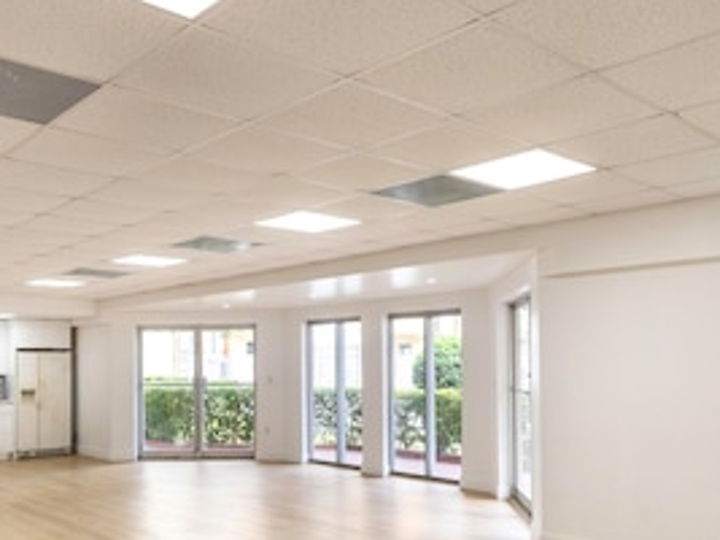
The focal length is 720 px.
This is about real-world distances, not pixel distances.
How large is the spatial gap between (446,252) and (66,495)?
5470mm

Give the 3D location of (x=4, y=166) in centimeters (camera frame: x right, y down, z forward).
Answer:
(-203, -57, 417)

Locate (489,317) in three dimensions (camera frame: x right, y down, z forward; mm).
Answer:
(1576, 619, 8731)

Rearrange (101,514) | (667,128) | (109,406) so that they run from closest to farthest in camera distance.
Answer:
(667,128) → (101,514) → (109,406)

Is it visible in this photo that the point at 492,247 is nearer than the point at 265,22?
No

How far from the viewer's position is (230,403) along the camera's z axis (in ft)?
39.0

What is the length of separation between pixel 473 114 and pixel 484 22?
0.88 metres

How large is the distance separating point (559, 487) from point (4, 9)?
195 inches

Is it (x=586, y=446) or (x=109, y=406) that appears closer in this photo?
(x=586, y=446)

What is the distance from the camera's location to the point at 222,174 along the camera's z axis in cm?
434

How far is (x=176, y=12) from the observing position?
2438 mm

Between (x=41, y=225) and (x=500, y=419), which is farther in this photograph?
(x=500, y=419)

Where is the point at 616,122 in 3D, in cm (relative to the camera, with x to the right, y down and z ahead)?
(122, -68, 352)

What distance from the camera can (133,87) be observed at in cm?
304

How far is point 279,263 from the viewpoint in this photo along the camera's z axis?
26.6 feet

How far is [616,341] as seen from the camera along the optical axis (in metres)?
5.42

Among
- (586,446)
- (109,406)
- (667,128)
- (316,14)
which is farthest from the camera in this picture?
(109,406)

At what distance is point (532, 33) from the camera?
8.54 ft

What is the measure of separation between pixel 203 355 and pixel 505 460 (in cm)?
564

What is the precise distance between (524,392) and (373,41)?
6.06 metres

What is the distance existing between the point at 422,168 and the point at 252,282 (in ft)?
16.2

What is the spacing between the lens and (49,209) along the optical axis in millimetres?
5249

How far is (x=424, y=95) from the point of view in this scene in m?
3.15
